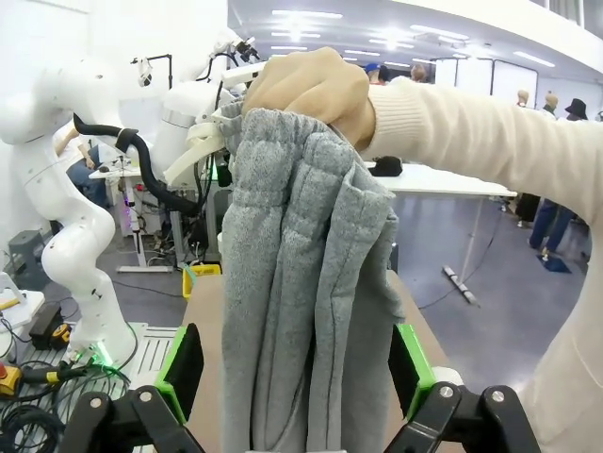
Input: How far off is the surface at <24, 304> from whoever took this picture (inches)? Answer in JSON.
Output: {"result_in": 33.3}
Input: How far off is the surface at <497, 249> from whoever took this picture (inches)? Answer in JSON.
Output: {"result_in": 118.0}
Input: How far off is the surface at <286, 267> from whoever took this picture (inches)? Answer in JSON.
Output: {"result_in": 4.7}
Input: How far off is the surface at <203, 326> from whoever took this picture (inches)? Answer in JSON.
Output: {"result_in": 30.3}
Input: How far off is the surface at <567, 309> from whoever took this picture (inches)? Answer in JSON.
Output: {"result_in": 82.5}
